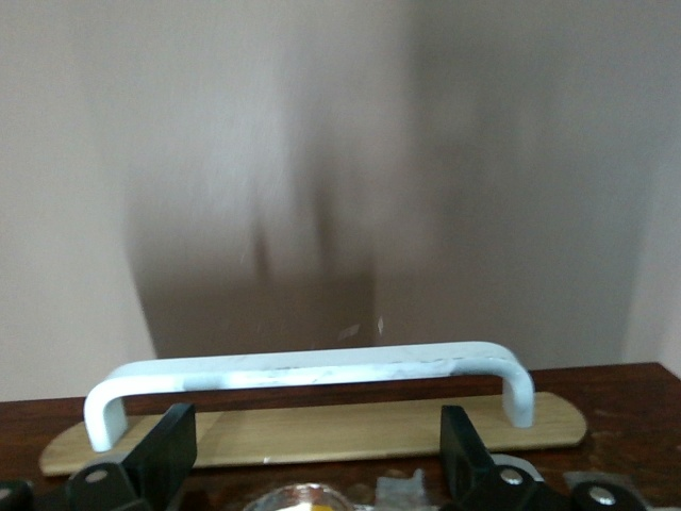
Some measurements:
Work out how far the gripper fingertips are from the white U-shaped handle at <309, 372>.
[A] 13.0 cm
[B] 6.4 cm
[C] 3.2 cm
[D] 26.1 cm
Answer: [C]
